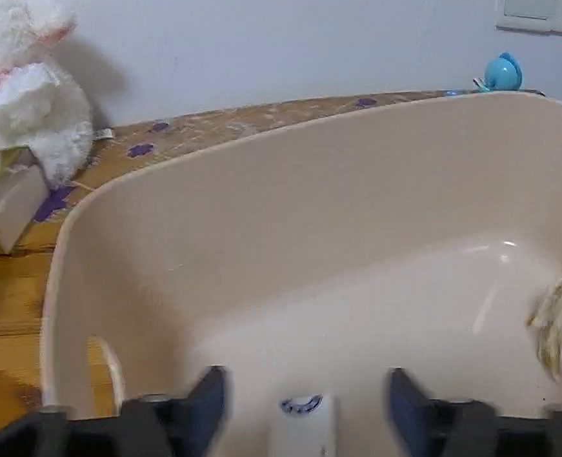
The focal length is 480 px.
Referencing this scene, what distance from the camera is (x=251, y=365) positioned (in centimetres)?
26.9

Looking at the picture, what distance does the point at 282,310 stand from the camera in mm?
295

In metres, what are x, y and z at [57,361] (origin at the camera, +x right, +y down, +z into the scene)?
(-0.074, 0.042, 0.142)

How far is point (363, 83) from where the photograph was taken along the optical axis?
57.6 cm

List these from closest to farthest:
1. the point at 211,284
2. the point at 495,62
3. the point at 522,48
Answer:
the point at 211,284, the point at 495,62, the point at 522,48

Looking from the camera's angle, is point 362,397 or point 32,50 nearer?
point 362,397

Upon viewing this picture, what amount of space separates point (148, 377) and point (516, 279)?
0.24 meters

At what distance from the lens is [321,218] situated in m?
0.28

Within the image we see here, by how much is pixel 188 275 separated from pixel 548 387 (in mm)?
213

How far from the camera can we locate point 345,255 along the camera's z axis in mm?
296

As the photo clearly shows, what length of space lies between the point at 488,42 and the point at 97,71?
1.600 feet

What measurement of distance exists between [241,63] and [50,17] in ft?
0.76

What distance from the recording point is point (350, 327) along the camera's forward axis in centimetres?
28.2

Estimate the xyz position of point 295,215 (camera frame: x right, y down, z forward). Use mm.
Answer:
(8, -7, 269)

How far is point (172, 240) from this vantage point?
0.25 meters

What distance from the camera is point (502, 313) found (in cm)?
27.6

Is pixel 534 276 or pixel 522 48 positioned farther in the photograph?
pixel 522 48

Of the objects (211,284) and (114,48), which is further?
(114,48)

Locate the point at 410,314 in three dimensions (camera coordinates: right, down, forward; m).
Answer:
(0.079, 0.052, 0.285)

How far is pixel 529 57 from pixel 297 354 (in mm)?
530

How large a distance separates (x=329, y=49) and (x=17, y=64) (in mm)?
350

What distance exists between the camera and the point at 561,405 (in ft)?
0.72

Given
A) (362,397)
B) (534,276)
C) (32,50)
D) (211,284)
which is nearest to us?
(362,397)
